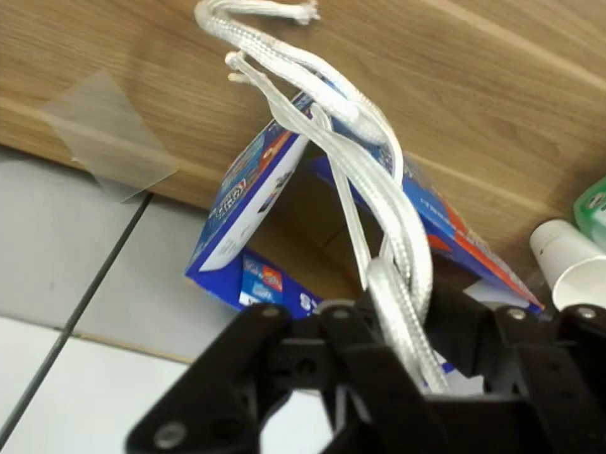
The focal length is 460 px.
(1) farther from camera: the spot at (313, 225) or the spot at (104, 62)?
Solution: The spot at (313, 225).
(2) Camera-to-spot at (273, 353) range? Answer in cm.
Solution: 11.0 cm.
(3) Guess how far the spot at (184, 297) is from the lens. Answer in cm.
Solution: 47.1 cm.
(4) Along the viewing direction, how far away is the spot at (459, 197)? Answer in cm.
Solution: 59.2 cm.
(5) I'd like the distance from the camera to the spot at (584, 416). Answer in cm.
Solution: 7.8 cm.
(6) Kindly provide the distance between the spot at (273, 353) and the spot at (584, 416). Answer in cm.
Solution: 6.4 cm.
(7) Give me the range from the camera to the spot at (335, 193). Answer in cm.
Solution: 58.3 cm.
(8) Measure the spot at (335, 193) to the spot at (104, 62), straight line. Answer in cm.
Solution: 29.6 cm.
